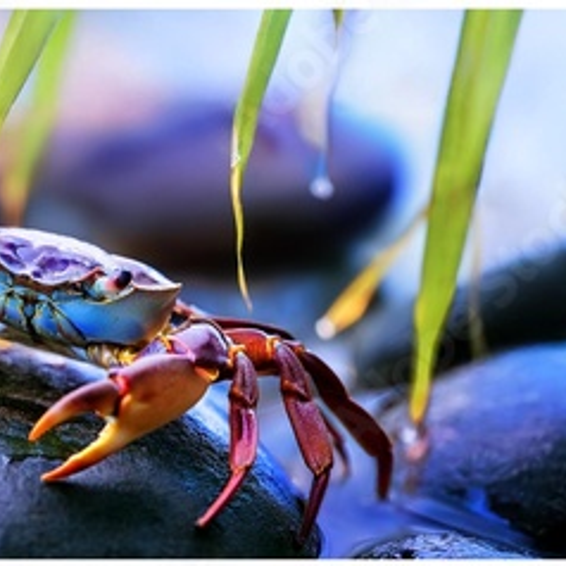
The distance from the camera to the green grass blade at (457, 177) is 422 millimeters.
